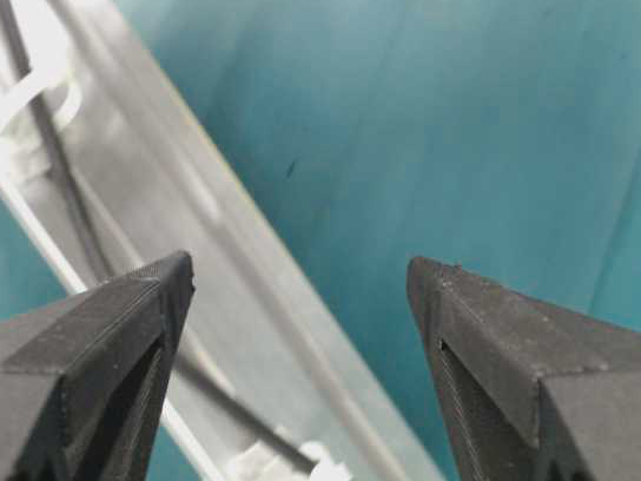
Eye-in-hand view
- nearest to cam (the spot at [121, 204]|the spot at [65, 377]): The spot at [65, 377]
- depth reading for the spot at [198, 258]: 24 cm
- the spot at [633, 114]-the spot at [278, 309] closer to camera: The spot at [278, 309]
- closer one (the spot at [78, 160], the spot at [443, 468]): The spot at [78, 160]
- 3D distance between the spot at [78, 160] and the spot at [65, 377]: 16 cm
- Euclidean the spot at [121, 204]–the spot at [198, 258]: 3 cm
